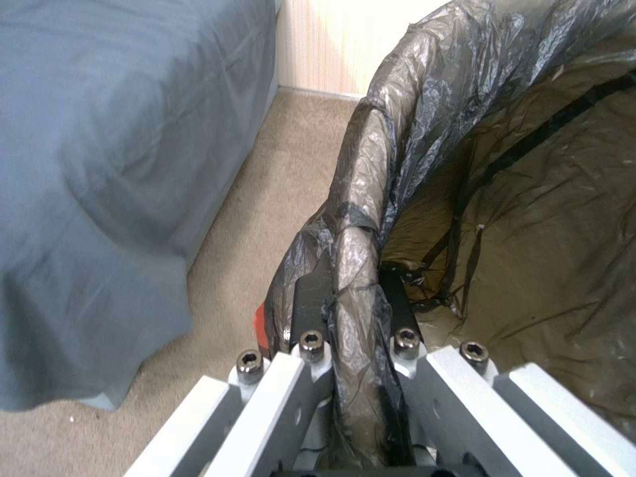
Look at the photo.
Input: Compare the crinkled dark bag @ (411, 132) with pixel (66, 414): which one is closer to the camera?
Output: The crinkled dark bag @ (411, 132) is the nearer one.
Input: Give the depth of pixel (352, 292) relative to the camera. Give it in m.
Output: About 0.102 metres.
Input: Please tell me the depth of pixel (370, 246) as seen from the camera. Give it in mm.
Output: It's 110 millimetres away.
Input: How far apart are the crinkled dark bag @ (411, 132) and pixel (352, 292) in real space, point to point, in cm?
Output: Roughly 6.0 centimetres.
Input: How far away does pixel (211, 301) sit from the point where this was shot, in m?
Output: The camera is 0.589 metres from pixel (211, 301).
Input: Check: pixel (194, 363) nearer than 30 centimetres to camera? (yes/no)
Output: no
